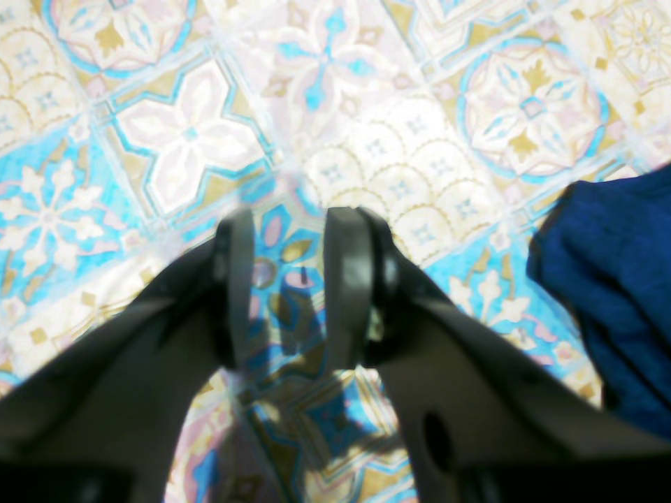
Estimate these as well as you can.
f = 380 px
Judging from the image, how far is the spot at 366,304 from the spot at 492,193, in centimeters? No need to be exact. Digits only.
16
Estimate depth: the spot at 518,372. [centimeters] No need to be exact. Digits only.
6
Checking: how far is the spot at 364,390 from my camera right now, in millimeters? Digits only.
202
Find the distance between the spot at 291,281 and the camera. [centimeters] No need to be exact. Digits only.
21
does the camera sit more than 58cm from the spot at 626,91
nope
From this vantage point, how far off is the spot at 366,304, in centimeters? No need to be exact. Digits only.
9
